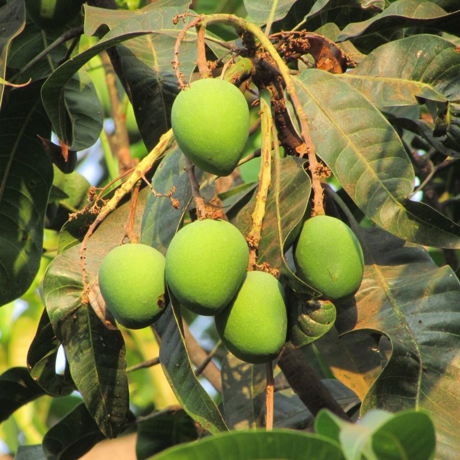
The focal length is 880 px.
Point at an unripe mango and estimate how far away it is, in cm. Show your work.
Location: (207, 265)
Edges: (193, 311), (219, 221)
Size in the image = sqrt((219 - 193)^2 + (311 - 221)^2) = 94 px
Actual size: about 7.7 cm
Distance = focal length * actual size / size in the image = 880 * 7.7 / 94 = 72.1 cm
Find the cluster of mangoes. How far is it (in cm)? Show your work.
Location: (225, 247)
Edges: (192, 83), (251, 362)
Size in the image = sqrt((251 - 192)^2 + (362 - 83)^2) = 285 px
Actual size: about 24.3 cm
Distance = focal length * actual size / size in the image = 880 * 24.3 / 285 = 75.0 cm
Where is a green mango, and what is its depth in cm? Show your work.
Location: (211, 124)
Edges: (204, 79), (220, 174)
Size in the image = sqrt((220 - 204)^2 + (174 - 79)^2) = 96 px
Actual size: about 8.2 cm
Distance = focal length * actual size / size in the image = 880 * 8.2 / 96 = 75.2 cm
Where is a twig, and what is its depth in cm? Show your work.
Location: (290, 92)
Edges: (234, 15), (323, 213)
Size in the image = sqrt((323 - 234)^2 + (213 - 15)^2) = 217 px
Actual size: about 19.9 cm
Distance = focal length * actual size / size in the image = 880 * 19.9 / 217 = 80.7 cm
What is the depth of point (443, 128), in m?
0.91
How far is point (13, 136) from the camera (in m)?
1.16
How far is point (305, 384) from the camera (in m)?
1.05
